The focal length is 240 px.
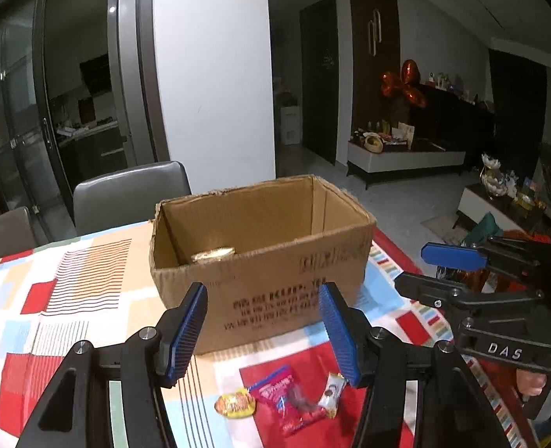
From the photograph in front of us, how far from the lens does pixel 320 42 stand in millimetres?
2274

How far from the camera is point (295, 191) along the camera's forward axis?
14.08 inches

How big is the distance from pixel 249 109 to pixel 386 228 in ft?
4.323

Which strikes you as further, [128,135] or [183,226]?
[128,135]

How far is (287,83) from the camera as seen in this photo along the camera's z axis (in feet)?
10.728

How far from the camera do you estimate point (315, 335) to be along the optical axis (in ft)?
0.973

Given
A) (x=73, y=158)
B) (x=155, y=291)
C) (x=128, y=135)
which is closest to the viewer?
(x=155, y=291)

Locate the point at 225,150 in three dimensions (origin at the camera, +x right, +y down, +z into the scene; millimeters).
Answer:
(-277, -409, 1273)

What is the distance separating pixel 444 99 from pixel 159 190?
3.368 metres

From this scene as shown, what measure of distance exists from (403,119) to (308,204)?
2.626 meters

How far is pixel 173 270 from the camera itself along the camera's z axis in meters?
0.188

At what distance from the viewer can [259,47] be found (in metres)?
1.008

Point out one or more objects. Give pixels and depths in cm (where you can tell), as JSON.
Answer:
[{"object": "gold-coloured packet", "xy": [213, 254]}, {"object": "small white wrapped sweet", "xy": [333, 389], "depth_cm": 22.1}, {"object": "pink-red plastic sachet", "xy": [289, 398], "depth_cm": 20.4}, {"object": "round yellow-orange candy packet", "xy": [236, 403], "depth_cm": 20.4}]

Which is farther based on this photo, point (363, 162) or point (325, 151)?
point (325, 151)

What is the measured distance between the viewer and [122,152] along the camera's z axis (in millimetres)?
2658

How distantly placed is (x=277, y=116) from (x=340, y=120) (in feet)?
3.726

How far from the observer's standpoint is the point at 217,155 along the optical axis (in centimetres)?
127.3

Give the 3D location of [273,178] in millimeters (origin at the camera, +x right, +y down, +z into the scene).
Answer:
(-11, -282, 1465)
